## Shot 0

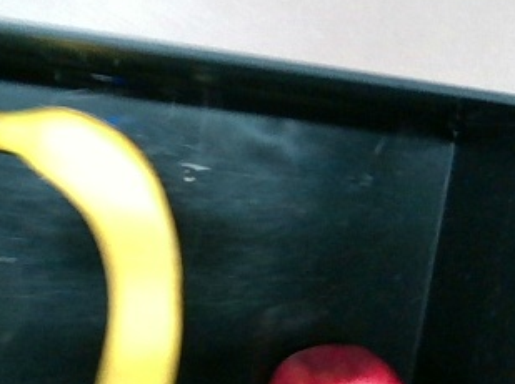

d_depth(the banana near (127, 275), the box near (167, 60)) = 5.2 cm.
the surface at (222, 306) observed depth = 35.2 cm.
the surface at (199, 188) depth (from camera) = 33.9 cm.
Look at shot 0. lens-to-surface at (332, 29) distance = 34.2 cm.
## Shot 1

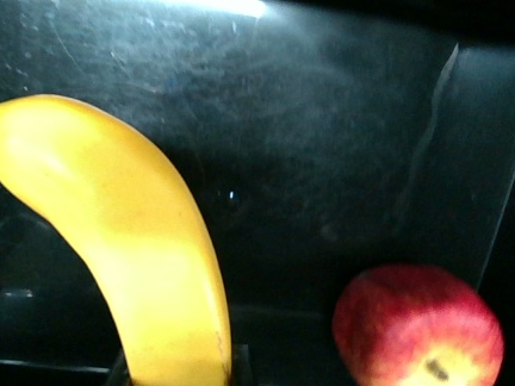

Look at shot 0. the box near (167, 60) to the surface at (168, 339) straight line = 13.7 cm.
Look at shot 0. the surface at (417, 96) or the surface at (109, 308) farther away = The surface at (109, 308).
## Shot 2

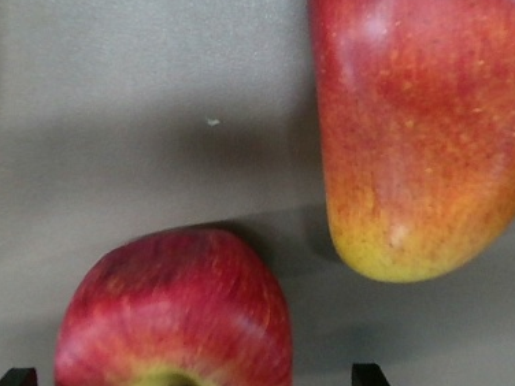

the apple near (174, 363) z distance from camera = 13.0 cm.
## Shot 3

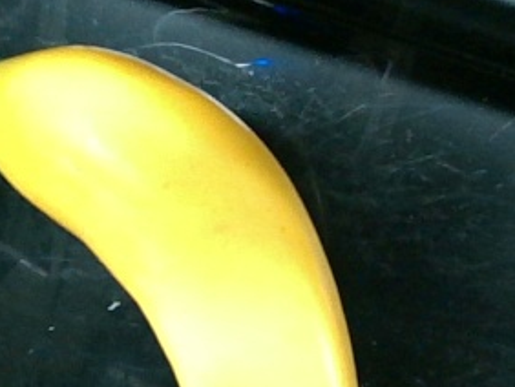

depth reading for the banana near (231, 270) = 13.0 cm.
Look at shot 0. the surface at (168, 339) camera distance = 30.8 cm.
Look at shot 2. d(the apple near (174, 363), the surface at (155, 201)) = 6.5 cm.
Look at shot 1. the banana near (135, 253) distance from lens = 12.6 cm.
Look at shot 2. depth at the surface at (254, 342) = 13.2 cm.
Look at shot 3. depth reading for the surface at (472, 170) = 20.8 cm.
